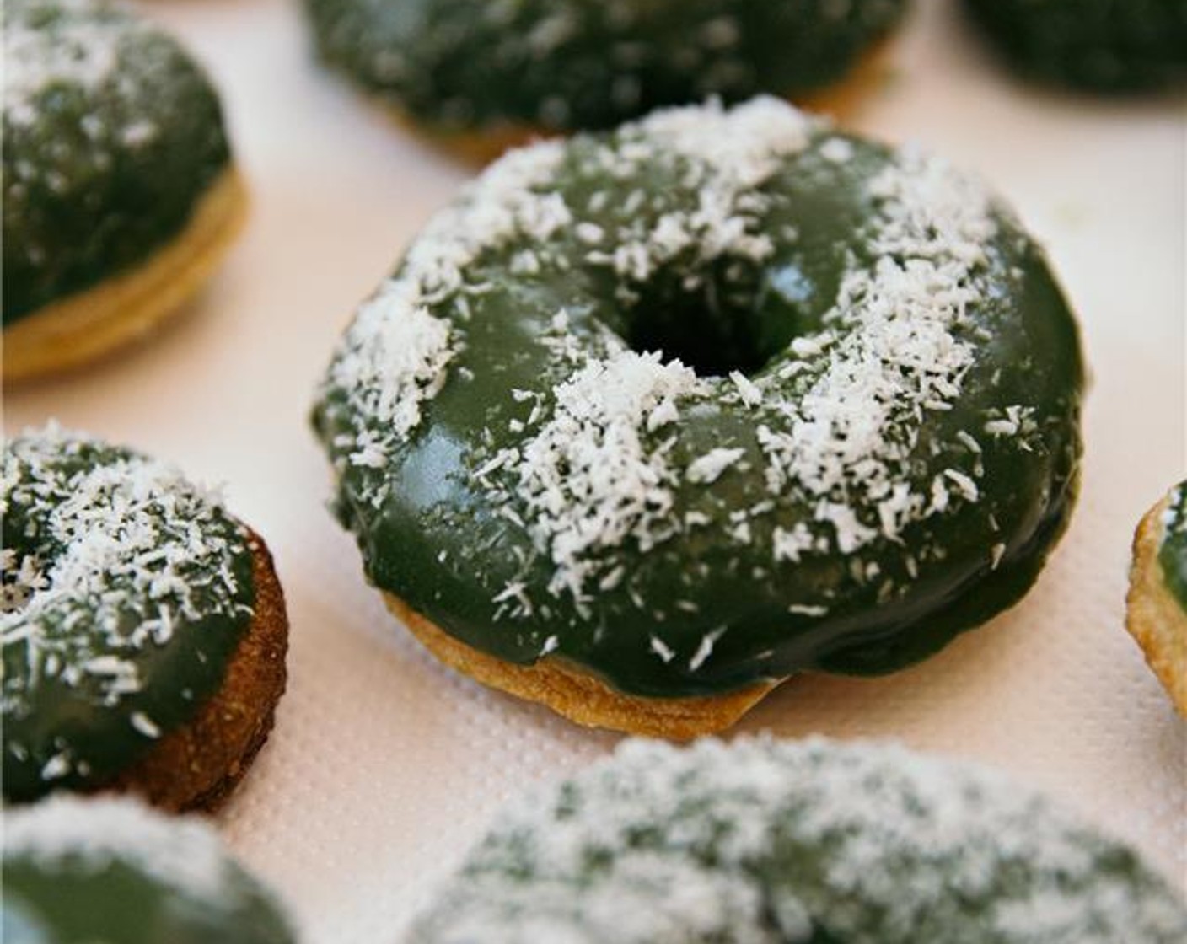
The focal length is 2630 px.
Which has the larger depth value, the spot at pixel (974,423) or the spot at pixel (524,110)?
The spot at pixel (524,110)
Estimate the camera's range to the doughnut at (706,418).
11.1 in
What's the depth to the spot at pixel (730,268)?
12.2 in
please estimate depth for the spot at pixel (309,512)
12.6 in
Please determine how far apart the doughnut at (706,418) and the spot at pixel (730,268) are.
1.3 in
